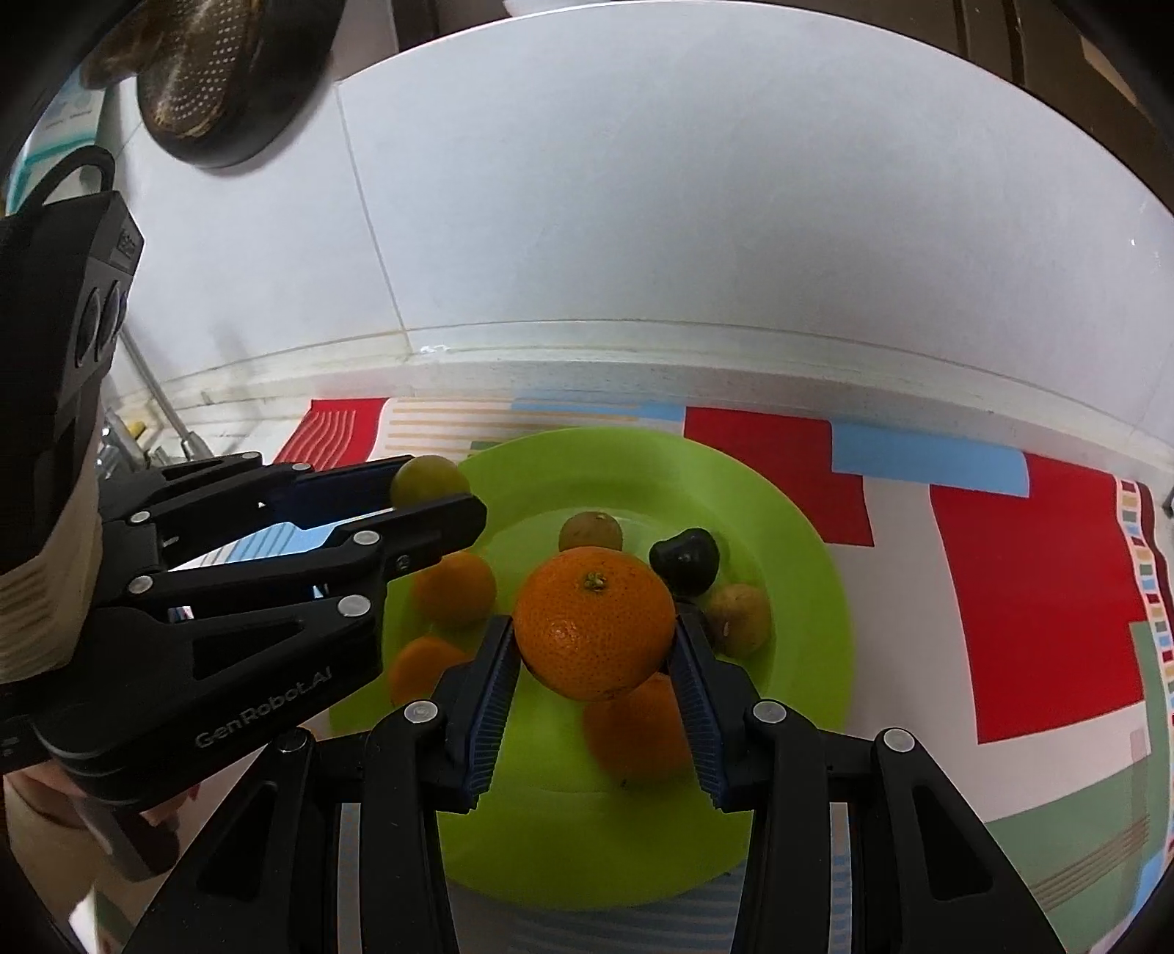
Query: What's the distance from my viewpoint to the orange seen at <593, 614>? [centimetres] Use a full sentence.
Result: In camera coordinates, the orange seen at <593, 614> has a depth of 10.0 centimetres.
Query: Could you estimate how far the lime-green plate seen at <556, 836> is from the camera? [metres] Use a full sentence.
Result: Along the camera's viewing axis, the lime-green plate seen at <556, 836> is 0.122 metres out.
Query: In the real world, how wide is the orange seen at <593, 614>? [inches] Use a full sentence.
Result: The estimated width of the orange seen at <593, 614> is 1.5 inches.
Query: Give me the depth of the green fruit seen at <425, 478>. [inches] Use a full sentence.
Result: The camera sees the green fruit seen at <425, 478> at a depth of 5.8 inches.
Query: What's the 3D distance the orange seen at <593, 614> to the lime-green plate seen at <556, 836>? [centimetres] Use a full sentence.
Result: The distance from the orange seen at <593, 614> to the lime-green plate seen at <556, 836> is 9.0 centimetres.
